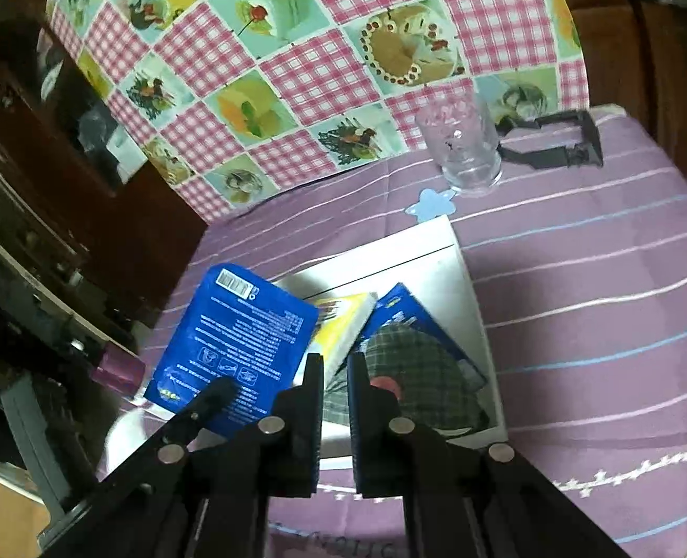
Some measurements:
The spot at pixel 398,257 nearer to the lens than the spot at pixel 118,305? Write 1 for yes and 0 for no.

1

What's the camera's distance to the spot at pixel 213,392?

It's 202 millimeters away.

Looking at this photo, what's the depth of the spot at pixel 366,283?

Looks like 332 millimeters.

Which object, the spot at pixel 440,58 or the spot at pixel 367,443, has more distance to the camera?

The spot at pixel 440,58 is the more distant one.

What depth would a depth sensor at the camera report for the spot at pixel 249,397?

Around 224 millimeters.

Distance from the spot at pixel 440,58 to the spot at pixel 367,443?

405 millimeters or so.

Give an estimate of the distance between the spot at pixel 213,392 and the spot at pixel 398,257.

Estimated: 210 millimeters.

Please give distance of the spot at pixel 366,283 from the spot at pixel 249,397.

Estimated: 166 millimeters.

